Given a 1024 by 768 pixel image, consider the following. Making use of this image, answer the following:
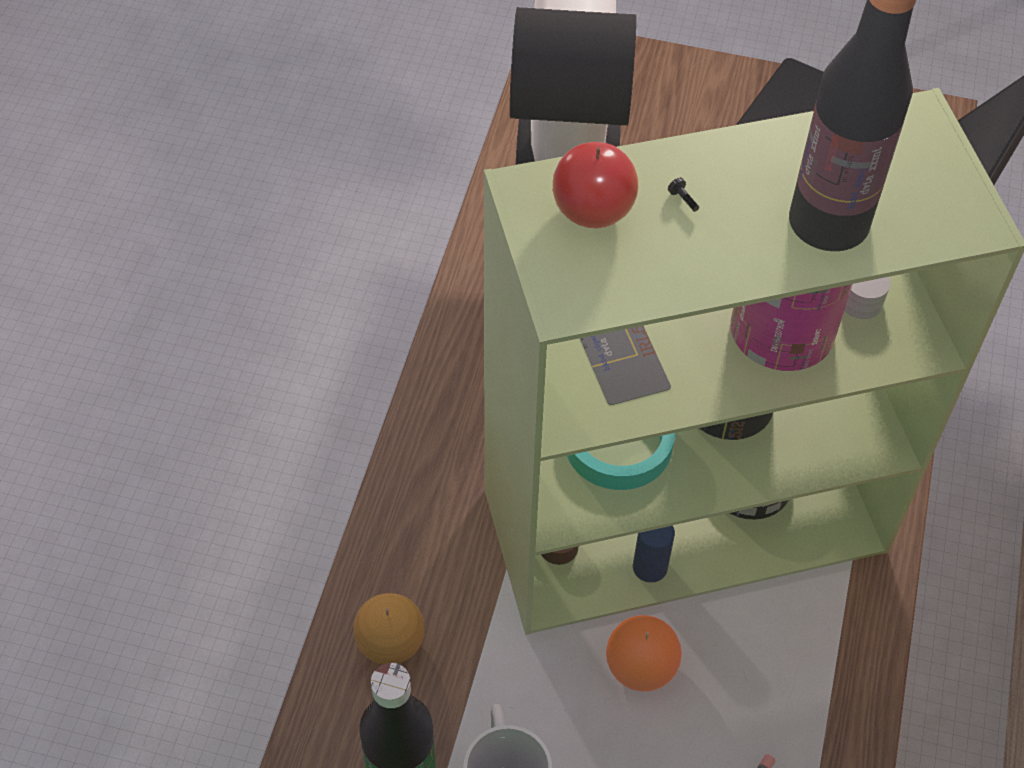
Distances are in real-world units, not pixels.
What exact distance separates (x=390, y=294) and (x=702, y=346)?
1288mm

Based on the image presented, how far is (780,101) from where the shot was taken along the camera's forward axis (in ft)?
6.100

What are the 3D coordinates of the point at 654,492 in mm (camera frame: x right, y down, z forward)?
(125, 95, 1383)

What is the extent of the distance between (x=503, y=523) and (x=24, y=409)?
116.9 centimetres

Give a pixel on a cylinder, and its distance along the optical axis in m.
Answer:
[653, 554], 1.459 m

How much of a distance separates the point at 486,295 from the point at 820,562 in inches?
18.26

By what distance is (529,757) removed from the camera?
1346 millimetres

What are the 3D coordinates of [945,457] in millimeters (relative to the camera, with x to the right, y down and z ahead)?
(650, 110, 2358)

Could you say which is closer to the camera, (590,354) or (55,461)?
(590,354)

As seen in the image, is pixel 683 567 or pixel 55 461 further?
pixel 55 461

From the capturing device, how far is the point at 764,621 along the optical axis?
4.894ft

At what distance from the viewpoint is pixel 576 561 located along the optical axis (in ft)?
4.983

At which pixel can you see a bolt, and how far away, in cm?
[680, 190], 115.6 cm

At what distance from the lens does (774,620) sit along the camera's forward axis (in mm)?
1492

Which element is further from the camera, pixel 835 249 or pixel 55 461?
pixel 55 461

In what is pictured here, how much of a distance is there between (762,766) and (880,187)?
22.33 inches

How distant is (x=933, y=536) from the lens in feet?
7.487

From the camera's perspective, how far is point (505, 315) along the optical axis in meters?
1.215

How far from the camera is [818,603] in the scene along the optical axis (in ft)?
4.931
